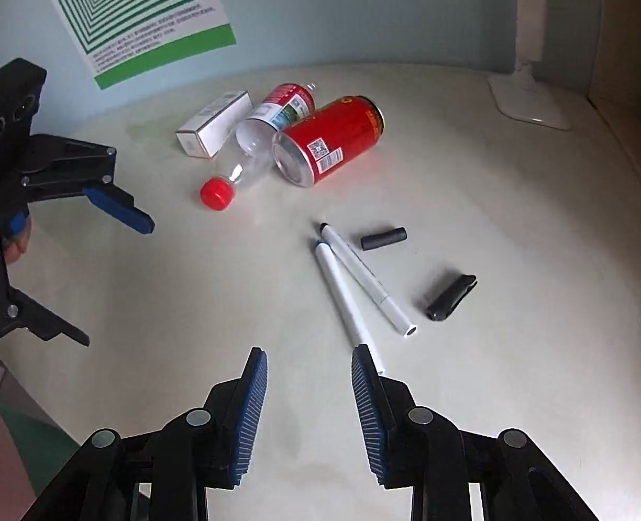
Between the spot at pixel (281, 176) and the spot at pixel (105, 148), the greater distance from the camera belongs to the spot at pixel (281, 176).
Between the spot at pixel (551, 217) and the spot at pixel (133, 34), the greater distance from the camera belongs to the spot at pixel (133, 34).
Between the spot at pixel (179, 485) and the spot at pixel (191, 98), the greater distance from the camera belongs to the spot at pixel (191, 98).
